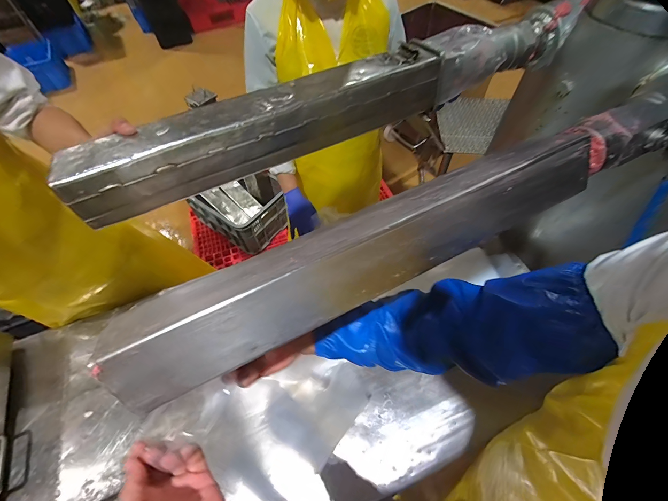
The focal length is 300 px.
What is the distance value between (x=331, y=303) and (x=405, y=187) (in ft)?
5.926

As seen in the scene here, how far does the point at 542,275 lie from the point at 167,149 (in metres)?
0.493

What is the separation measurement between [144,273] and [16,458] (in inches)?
18.95

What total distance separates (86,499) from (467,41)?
47.37 inches

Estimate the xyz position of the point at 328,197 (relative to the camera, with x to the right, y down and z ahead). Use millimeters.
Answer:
(-19, -179, 1006)

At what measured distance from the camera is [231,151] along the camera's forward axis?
0.454 metres

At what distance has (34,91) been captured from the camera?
0.551 metres

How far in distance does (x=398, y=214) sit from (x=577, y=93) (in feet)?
1.539

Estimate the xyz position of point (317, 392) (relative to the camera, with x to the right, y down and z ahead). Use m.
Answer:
(-0.042, 0.355, 0.747)

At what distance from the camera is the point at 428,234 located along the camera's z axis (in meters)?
0.340

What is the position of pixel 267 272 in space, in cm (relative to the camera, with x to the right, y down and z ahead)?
(-6.9, 2.2, 31.1)

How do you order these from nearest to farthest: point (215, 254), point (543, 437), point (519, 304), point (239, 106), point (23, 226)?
point (519, 304) → point (543, 437) → point (239, 106) → point (23, 226) → point (215, 254)

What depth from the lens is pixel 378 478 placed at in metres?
0.658

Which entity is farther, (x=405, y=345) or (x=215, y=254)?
(x=215, y=254)

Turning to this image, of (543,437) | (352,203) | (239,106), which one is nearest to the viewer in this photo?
(543,437)

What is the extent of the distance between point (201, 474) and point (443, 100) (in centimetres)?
68.6

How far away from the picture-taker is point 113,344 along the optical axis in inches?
10.85

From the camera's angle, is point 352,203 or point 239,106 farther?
point 352,203

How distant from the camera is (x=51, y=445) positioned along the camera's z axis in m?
0.702

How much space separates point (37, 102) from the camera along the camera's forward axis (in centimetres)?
55.7

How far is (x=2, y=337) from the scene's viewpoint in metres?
0.776

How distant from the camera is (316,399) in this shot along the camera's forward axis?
74.4 centimetres
